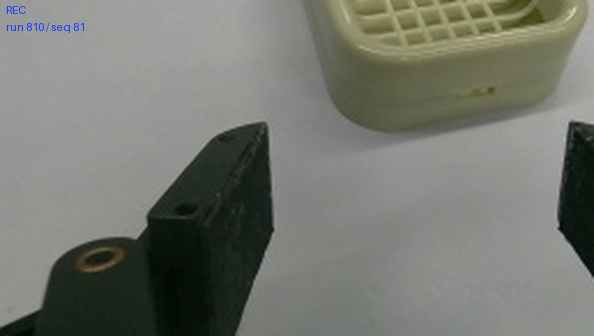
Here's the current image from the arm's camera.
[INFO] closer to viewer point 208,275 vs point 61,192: point 208,275
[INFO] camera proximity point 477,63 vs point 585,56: point 477,63
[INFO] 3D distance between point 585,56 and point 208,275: 17.1 centimeters
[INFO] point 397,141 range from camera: 16.4 centimeters
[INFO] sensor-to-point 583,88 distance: 17.0 centimeters
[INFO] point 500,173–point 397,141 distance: 3.5 centimeters
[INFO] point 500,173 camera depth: 15.5 centimeters
